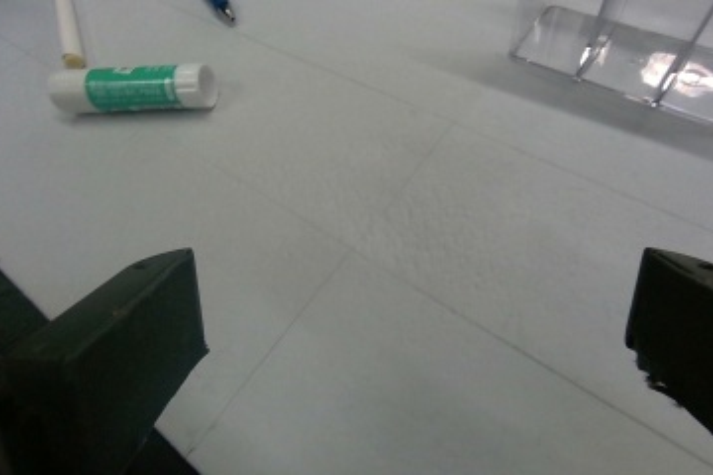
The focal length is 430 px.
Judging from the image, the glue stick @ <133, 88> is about 9.8 cm long.
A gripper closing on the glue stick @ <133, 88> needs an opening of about 2.5 cm.
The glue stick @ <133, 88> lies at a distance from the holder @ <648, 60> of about 29.4 cm.
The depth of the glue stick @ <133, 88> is 24.7 cm.
